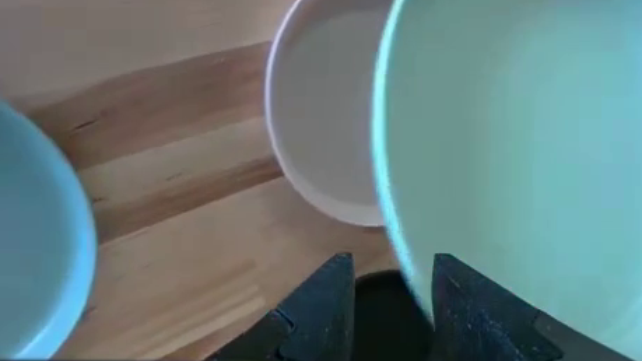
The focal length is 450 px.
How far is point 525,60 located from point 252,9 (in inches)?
6.66

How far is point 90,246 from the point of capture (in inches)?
10.12

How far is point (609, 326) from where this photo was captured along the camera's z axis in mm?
196

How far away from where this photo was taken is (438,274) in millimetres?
95

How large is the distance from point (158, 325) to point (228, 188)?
0.327 feet

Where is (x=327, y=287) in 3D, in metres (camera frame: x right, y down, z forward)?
(0.001, 0.020, 0.083)

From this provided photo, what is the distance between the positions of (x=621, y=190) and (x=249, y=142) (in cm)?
21.8

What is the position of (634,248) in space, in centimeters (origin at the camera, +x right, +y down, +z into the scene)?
(15.4, 3.3, 20.8)

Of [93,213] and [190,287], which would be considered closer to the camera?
[93,213]

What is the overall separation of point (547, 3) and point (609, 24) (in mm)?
36

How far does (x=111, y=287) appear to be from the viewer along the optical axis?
0.28m

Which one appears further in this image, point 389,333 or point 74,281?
point 389,333

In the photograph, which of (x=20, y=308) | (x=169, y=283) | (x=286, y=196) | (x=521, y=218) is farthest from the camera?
(x=286, y=196)

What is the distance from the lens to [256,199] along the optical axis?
0.31 metres

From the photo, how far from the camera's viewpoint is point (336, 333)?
6.9cm

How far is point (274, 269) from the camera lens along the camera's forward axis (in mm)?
330

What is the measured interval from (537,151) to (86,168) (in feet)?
0.79

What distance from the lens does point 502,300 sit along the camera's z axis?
76 mm

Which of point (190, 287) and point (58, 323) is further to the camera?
point (190, 287)

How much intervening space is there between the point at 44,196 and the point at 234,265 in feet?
0.39

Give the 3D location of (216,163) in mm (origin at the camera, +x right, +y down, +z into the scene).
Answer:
(-66, -11, 296)

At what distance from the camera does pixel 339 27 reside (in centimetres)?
31.6

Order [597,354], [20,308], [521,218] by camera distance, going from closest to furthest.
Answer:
[597,354], [521,218], [20,308]
